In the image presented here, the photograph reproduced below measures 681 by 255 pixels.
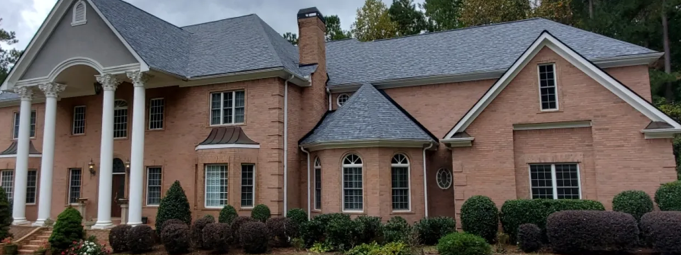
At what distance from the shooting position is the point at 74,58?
2045 centimetres

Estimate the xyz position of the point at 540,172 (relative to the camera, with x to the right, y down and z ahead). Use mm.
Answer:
(6976, 1573, 18015)

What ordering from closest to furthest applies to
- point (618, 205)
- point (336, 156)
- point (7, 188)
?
point (618, 205) < point (336, 156) < point (7, 188)

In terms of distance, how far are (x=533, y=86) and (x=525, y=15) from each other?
2427 centimetres

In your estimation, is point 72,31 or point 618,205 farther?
point 72,31

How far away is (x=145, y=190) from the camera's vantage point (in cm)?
2177

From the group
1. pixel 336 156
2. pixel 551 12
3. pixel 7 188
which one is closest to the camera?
pixel 336 156

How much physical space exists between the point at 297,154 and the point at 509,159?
27.1ft

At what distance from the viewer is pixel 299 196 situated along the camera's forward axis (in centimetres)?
2097

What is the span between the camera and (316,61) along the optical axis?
2277 centimetres

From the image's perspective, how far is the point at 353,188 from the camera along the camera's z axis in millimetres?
19095

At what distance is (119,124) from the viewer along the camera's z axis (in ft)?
75.8

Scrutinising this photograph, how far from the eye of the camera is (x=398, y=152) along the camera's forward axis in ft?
63.1

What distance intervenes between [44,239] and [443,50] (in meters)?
19.1

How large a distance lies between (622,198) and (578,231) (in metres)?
2.42

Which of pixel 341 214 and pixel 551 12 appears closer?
pixel 341 214

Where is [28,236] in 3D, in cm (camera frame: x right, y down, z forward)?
(-1259, 439, 1964)

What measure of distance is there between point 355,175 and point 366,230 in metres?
3.08

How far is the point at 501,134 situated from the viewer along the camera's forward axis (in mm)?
18045

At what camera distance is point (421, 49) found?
80.6 feet

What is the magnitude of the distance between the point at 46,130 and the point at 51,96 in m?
1.53

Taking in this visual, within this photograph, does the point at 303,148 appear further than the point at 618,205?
Yes

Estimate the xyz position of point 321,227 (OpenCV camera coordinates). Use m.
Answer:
(-0.65, 3.41, 17.17)
